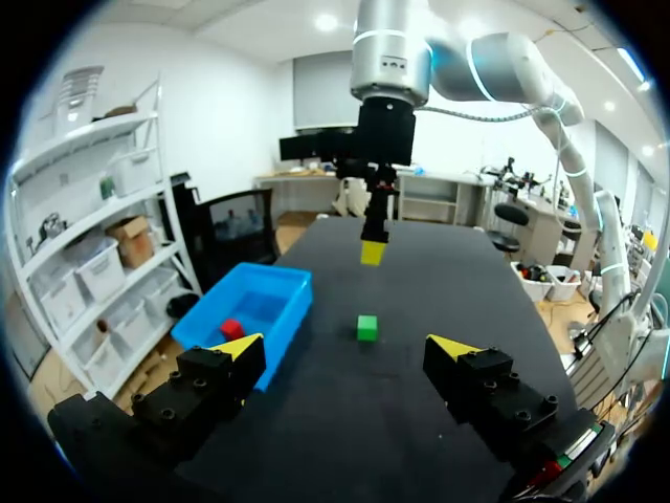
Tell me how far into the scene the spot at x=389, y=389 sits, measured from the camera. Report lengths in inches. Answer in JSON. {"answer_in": 10.4}
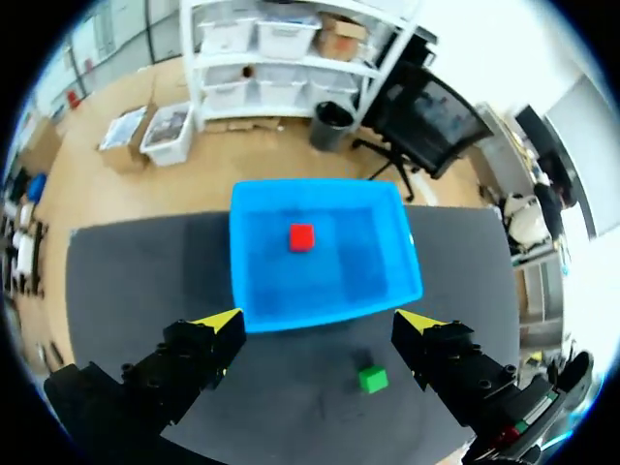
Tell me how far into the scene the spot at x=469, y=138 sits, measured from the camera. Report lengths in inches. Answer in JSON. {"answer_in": 26.7}
